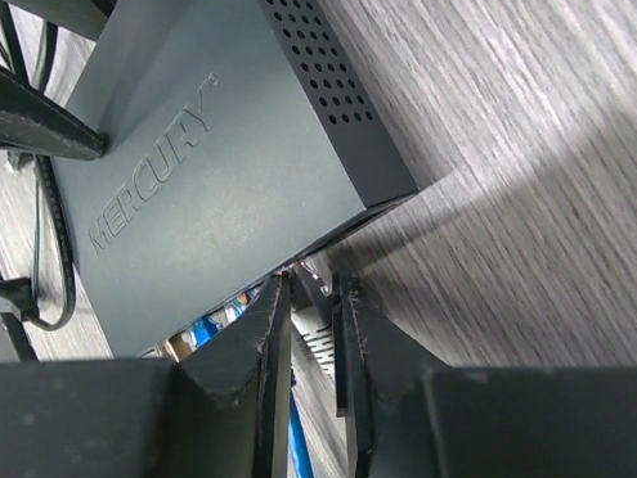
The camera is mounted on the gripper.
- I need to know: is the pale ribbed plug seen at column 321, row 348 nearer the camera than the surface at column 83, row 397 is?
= no
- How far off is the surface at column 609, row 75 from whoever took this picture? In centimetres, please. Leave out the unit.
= 9.7
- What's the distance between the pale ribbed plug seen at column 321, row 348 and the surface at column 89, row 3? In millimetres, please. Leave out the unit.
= 142
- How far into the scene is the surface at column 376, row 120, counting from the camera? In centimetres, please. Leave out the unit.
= 13.1
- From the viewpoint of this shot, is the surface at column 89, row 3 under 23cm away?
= yes
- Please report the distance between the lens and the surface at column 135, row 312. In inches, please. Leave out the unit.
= 7.7
